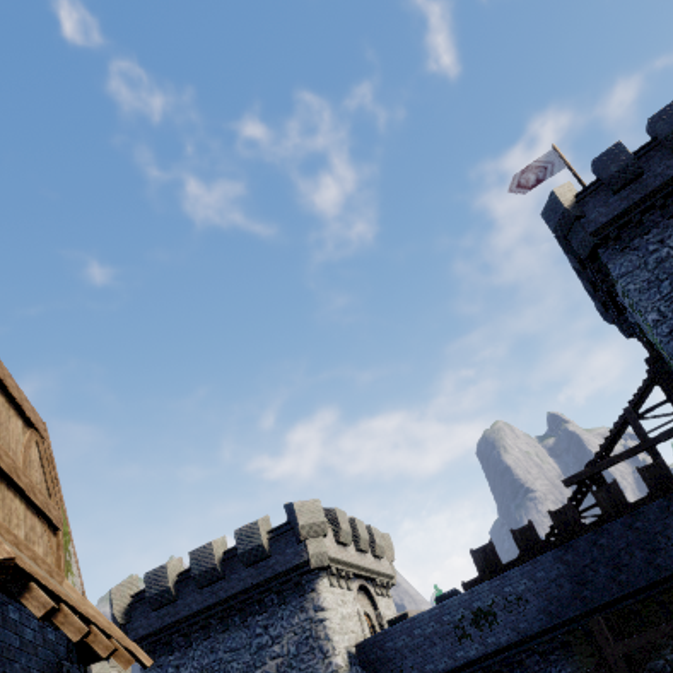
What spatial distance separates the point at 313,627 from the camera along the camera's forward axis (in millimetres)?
22964

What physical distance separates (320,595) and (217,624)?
17.2 ft

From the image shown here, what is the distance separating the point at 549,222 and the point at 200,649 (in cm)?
2500

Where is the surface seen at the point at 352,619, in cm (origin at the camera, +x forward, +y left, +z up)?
(2465, -81, -1354)

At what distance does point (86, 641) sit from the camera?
28.9 feet

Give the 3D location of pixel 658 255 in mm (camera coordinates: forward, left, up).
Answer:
(20469, -12739, 3172)

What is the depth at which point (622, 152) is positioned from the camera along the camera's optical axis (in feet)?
72.1

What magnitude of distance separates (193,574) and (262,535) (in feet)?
12.4

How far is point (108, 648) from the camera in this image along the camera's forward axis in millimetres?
8049

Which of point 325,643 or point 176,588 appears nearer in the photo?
point 325,643

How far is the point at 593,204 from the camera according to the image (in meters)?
22.6

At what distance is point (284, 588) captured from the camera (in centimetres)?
2443

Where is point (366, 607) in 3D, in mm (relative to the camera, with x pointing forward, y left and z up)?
(27747, -1645, -14606)

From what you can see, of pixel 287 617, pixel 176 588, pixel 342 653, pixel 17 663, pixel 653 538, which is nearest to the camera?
pixel 17 663

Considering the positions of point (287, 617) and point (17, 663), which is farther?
point (287, 617)

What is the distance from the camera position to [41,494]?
10.1 m

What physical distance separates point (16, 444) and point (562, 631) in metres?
19.1

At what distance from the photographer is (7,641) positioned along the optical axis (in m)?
7.40

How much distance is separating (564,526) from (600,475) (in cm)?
327

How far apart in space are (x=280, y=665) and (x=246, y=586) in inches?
149

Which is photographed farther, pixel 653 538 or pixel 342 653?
pixel 342 653

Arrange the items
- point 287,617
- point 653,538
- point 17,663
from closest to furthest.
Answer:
point 17,663, point 653,538, point 287,617

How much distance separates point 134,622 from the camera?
2630 centimetres
